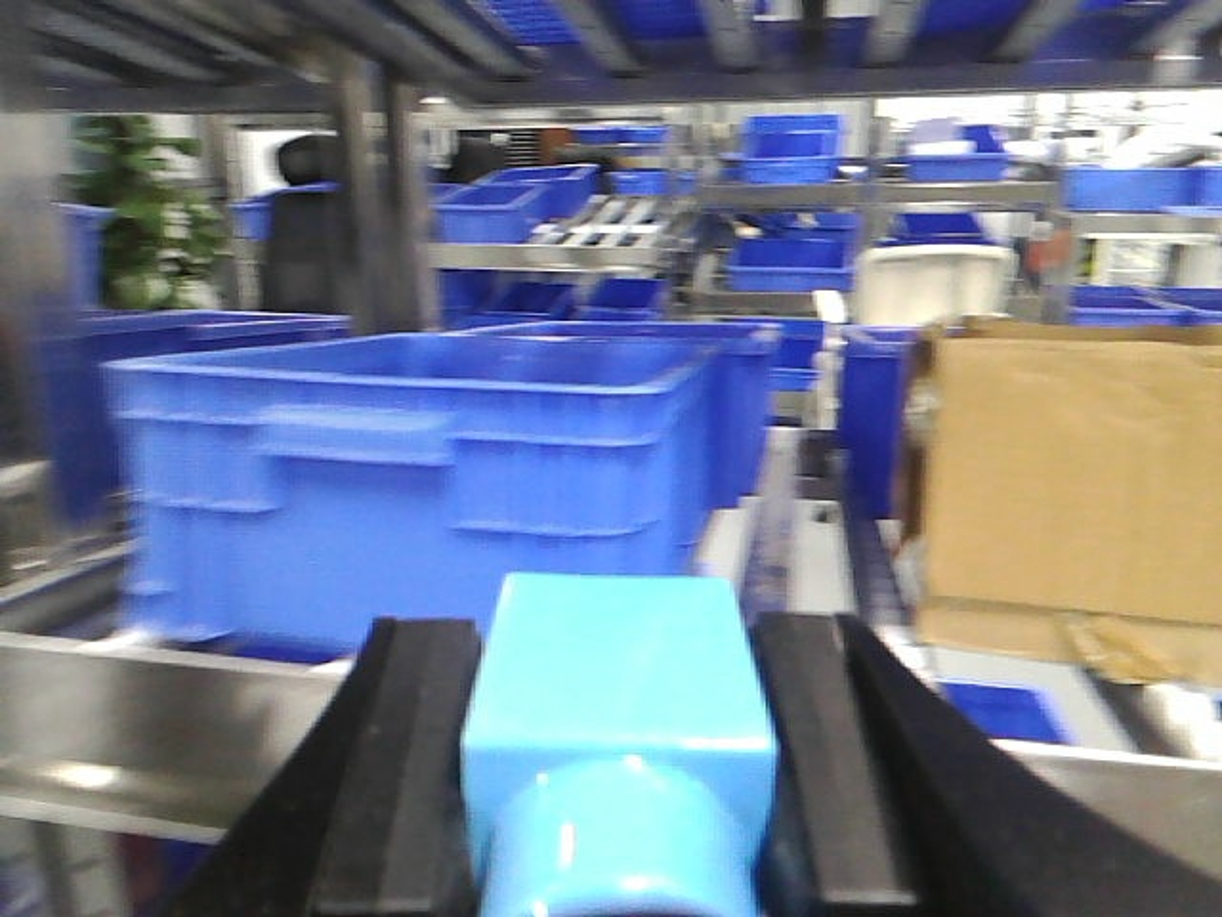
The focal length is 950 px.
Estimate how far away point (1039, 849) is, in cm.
7.3
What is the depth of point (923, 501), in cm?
57.5
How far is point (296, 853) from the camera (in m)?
0.076
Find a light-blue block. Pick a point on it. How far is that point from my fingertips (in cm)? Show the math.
Where the fingertips would meet: pixel (609, 665), depth ≈ 12.0 cm
Light-blue block: pixel (621, 744), depth ≈ 9.2 cm
Ahead = object depth - fingertip depth = 9.2 - 12.0 = -2.8 cm
Right of the fingertips ≈ 0.1 cm
Down from the fingertips ≈ 0.1 cm
Total distance = √(ahead² + right² + down²) = √((-2.8)² + 0.1² + 0.1²) = 2.8 cm
